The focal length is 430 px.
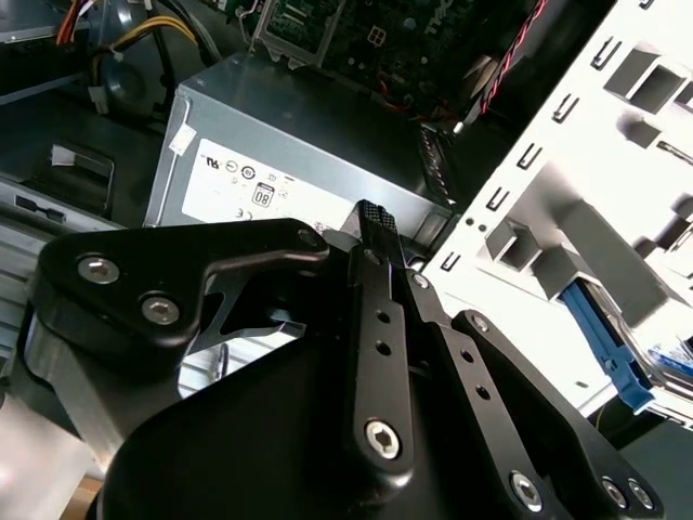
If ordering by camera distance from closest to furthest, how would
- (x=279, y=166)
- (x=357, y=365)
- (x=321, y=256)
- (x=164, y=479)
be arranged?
1. (x=164, y=479)
2. (x=357, y=365)
3. (x=321, y=256)
4. (x=279, y=166)

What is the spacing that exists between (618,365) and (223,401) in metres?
0.32

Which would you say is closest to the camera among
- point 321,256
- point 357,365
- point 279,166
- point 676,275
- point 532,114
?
point 357,365

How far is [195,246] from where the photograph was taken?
9.0cm

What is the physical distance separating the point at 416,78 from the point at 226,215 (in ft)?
0.57

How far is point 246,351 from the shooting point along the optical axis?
484 millimetres

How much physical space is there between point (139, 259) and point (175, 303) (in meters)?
0.01

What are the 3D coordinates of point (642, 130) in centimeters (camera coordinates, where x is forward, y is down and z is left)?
(32.5, -9.8, -22.8)

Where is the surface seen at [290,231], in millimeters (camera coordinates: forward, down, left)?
(113, -7, 14)

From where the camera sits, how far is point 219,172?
204 mm

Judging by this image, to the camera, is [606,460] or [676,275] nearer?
[606,460]

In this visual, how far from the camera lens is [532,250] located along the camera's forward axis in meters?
0.36

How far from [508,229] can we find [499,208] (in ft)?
0.59

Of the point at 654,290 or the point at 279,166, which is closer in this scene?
the point at 279,166

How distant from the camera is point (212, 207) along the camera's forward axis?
21.4 cm

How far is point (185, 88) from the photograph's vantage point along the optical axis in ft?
0.60

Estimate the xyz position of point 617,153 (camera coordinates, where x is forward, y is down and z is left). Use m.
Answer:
(0.344, -0.085, -0.221)

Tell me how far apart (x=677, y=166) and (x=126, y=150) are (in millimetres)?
429

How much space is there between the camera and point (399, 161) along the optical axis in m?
0.23

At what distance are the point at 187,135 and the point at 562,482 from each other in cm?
18.9

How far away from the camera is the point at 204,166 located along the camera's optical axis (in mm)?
203

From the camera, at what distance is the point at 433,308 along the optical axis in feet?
0.38

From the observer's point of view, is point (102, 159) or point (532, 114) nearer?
point (532, 114)
